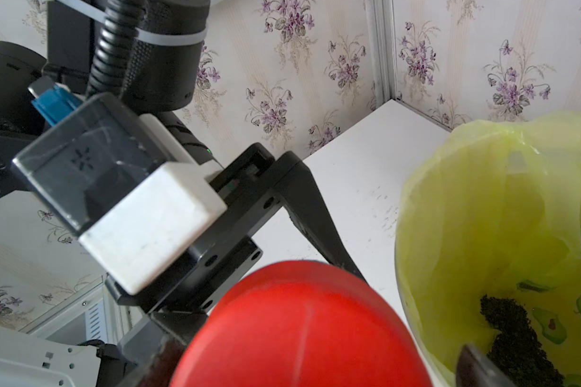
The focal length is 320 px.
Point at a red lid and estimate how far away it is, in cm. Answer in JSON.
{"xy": [302, 383], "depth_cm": 7.3}
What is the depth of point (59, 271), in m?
0.66
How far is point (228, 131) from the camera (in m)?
0.71
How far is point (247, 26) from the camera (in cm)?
62.4
